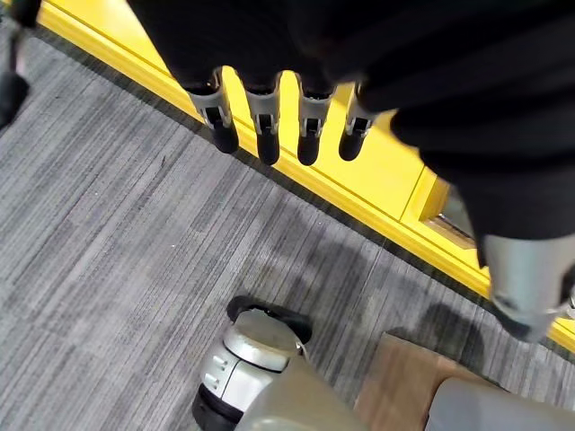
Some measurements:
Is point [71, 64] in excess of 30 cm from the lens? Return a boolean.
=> True
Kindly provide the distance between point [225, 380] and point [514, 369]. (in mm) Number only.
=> 783
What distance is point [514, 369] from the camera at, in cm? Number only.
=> 71.3
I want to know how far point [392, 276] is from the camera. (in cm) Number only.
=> 67.7
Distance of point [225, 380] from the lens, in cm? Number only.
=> 28.5
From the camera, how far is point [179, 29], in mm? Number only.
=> 67
